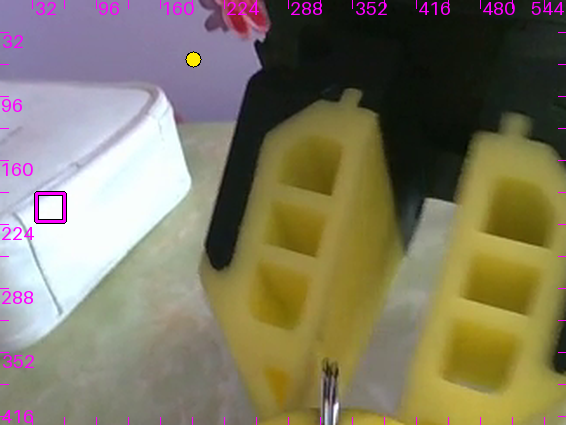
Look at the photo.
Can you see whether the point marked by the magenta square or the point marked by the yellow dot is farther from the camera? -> The point marked by the yellow dot.
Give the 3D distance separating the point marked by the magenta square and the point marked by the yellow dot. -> About 0.351 meters.
